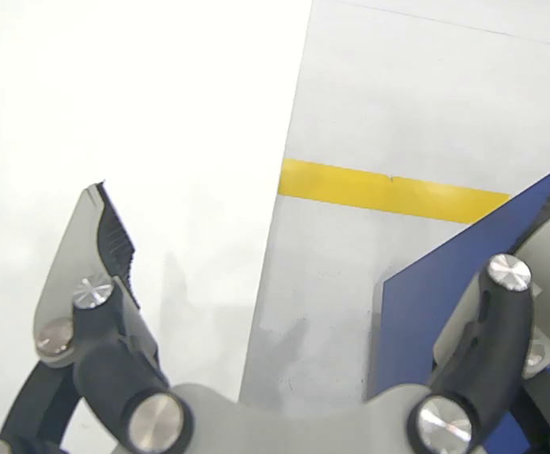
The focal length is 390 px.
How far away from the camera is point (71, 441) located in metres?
0.194

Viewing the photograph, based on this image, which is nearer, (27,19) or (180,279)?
(180,279)

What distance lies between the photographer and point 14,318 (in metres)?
0.209

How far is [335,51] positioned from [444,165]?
1.565ft

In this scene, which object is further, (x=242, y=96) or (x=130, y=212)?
(x=242, y=96)

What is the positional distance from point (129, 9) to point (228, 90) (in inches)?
4.28

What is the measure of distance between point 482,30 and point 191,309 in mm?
1409

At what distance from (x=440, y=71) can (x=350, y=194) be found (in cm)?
53.3

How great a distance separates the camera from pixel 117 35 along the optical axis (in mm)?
271

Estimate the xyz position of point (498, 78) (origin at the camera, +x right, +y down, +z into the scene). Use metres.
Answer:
(0.707, -0.465, 1.102)

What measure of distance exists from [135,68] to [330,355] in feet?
2.403

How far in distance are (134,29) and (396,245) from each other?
791 millimetres

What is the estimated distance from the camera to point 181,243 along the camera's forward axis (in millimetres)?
226

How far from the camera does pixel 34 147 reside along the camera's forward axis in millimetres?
238

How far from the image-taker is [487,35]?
1159 mm

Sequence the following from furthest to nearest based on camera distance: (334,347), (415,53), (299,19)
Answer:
(415,53)
(334,347)
(299,19)

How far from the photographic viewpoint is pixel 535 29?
1190 mm

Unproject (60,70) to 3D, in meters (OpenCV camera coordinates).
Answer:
(-0.148, -0.105, 0.258)

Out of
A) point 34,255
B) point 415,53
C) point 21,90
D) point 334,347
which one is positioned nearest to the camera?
point 34,255

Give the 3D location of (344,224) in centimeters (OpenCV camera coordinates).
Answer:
(15.9, -0.2, 94.5)

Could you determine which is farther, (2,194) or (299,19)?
(299,19)

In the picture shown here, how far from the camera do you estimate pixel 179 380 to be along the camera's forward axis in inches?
8.10

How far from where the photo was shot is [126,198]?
23.2 cm
